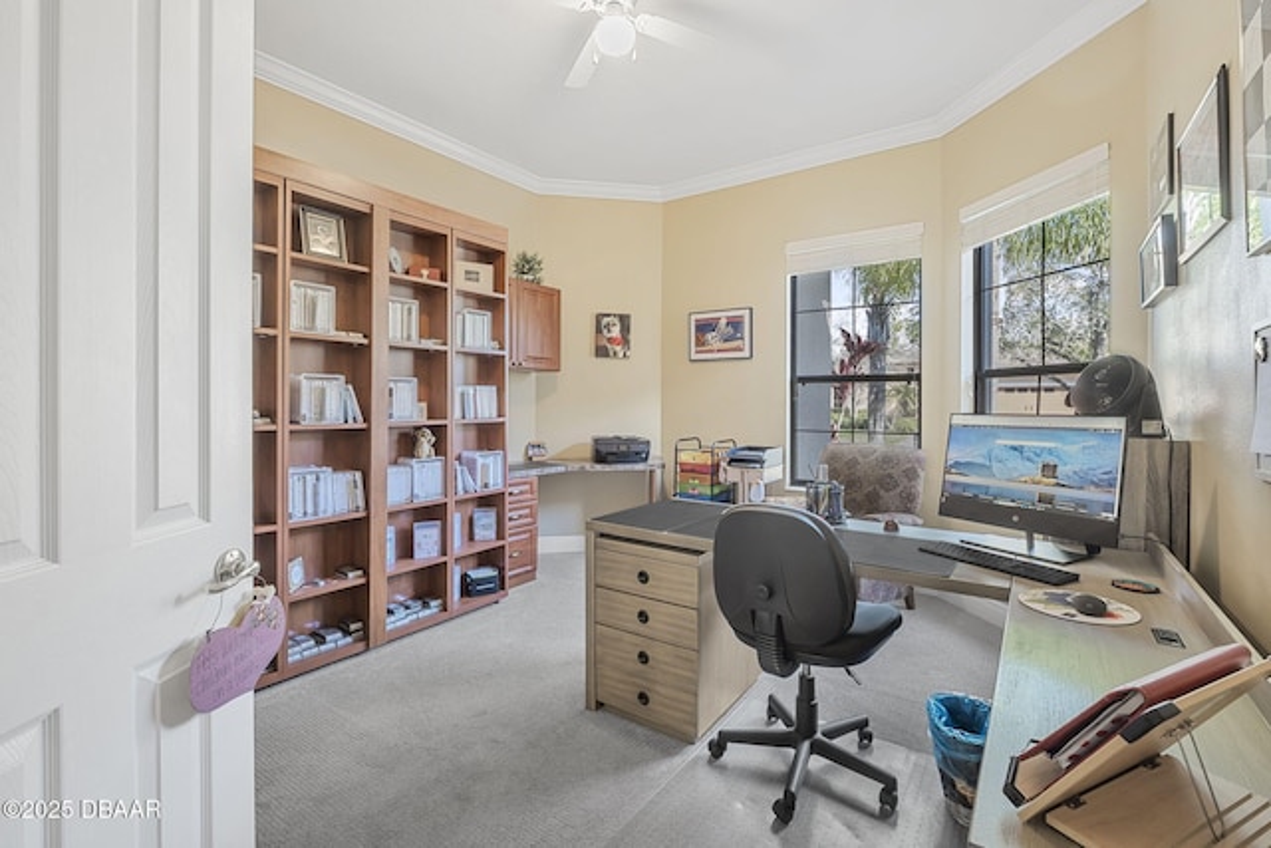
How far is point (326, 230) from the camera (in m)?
2.902
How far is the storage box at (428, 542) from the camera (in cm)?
332.1
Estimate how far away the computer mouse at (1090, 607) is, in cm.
139.6
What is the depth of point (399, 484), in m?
3.188
